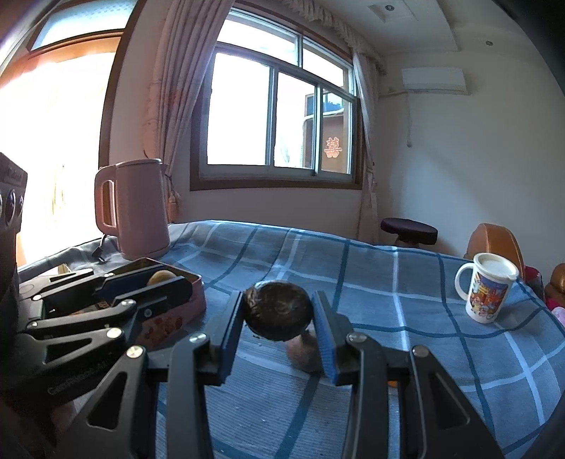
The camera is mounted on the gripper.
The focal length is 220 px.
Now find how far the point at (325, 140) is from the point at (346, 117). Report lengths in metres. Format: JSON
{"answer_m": 0.51}

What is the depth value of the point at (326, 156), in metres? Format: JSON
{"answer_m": 2.02}

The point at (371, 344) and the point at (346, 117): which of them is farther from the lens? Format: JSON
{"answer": "point at (346, 117)"}

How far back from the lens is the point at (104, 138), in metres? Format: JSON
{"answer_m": 0.77}

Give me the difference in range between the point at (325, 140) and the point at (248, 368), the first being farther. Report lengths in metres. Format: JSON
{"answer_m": 1.76}

